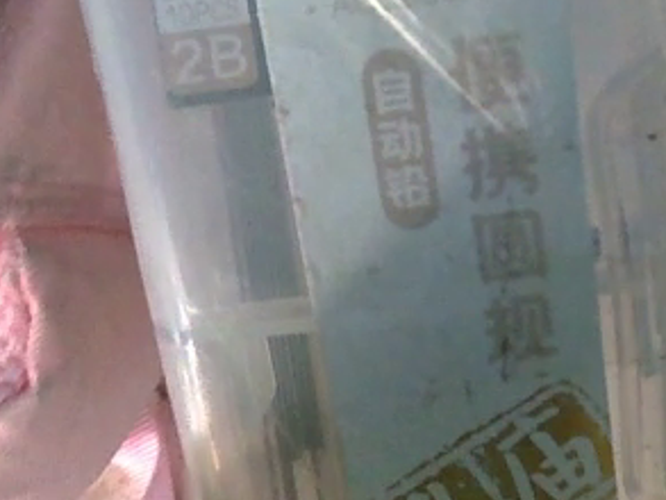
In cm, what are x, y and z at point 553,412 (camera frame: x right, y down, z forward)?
(1.7, 1.2, 6.7)

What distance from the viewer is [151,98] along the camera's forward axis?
74 mm

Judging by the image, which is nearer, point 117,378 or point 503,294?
point 503,294

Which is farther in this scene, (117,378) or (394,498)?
(117,378)

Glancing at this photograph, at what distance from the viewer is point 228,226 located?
2.86 inches

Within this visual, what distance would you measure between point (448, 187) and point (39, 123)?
94 mm

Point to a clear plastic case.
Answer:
[414,142]

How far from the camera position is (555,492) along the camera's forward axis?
68 millimetres

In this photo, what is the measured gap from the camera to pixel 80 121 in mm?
146

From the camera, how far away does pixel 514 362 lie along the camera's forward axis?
0.219 ft

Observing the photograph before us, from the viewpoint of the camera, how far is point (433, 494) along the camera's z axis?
2.75 inches

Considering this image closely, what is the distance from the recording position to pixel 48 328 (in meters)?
0.145

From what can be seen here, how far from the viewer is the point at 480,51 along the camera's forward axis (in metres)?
0.063

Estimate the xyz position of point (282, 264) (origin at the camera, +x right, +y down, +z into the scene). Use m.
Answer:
(-0.004, 0.001, 0.071)

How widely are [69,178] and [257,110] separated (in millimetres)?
86
